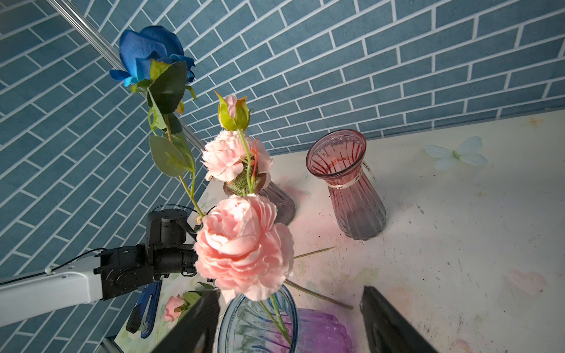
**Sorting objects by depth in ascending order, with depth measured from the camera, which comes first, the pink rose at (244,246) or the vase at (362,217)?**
the pink rose

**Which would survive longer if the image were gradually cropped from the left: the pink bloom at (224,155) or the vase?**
the vase

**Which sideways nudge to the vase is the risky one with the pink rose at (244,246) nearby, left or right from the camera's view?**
left

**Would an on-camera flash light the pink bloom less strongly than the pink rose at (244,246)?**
yes

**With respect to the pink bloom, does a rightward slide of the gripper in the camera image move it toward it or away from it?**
away from it

